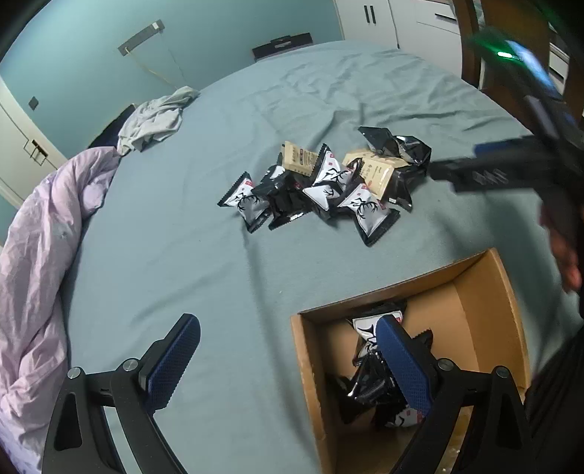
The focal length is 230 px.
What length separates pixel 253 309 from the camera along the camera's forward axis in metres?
0.234

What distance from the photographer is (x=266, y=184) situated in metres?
0.273

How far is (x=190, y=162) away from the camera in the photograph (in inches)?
16.53

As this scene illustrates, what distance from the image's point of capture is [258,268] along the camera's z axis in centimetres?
25.9

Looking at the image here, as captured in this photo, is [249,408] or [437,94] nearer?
[249,408]

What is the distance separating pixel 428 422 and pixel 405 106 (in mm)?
461

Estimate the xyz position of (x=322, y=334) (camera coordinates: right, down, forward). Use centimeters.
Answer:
(3.0, 9.3, 20.6)

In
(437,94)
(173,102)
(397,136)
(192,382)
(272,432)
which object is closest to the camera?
(272,432)

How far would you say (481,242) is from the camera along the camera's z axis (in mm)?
203

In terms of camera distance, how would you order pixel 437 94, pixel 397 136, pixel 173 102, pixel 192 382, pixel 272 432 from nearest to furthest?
pixel 272 432 < pixel 192 382 < pixel 397 136 < pixel 437 94 < pixel 173 102

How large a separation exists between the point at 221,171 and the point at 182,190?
0.082 m

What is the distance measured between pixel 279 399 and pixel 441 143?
404mm

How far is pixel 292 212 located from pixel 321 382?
198mm

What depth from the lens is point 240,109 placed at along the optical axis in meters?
0.483

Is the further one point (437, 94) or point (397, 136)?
point (437, 94)

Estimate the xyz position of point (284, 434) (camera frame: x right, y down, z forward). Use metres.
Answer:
(-0.007, 0.190, 0.162)

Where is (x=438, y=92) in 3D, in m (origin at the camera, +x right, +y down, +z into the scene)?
(0.317, -0.320, 0.353)

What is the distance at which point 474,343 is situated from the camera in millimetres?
157

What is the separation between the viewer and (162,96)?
48.64 inches

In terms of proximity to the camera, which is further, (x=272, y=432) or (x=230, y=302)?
(x=230, y=302)

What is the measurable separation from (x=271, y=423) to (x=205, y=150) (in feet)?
1.537

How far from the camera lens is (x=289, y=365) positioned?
0.198 meters

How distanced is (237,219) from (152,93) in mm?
1628
